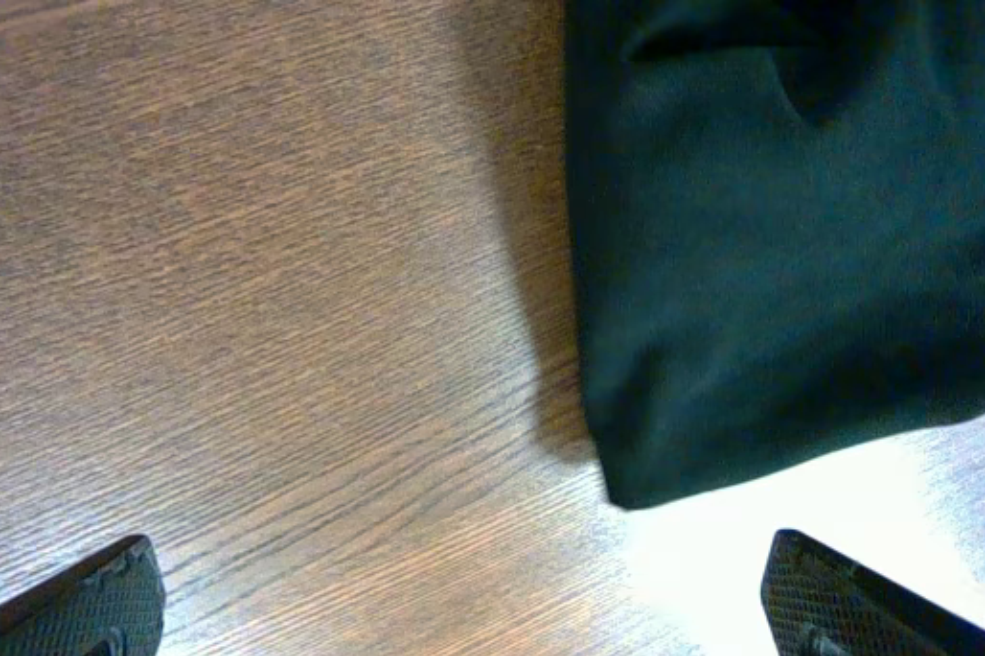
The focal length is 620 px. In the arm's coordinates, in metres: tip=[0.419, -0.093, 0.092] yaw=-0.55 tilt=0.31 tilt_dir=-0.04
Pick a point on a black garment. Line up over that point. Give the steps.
Black garment: pixel (824, 142)
Going straight down, the gripper lands at: (375, 359)
Error right in the image: about 0.131 m
Error up in the image: about 0.064 m
Image right, in the arm's axes = (cos(yaw), sin(yaw)) = (cos(-0.55), sin(-0.55)) = (0.853, -0.523)
Image up, in the arm's axes = (-sin(yaw), cos(yaw)) = (0.523, 0.853)
Move = error right * image right + error up * image up = 0.131 * (0.853, -0.523) + 0.064 * (0.523, 0.853) = (0.145, -0.014) m
Goal = tip + move = (0.419, -0.093) + (0.145, -0.014) = (0.564, -0.107) m
Length of the move = sqrt(0.145^2 + (-0.014)^2) = 0.146 m
Already lined up (within 0.02 m)? 0.146 >= 0.02, so no
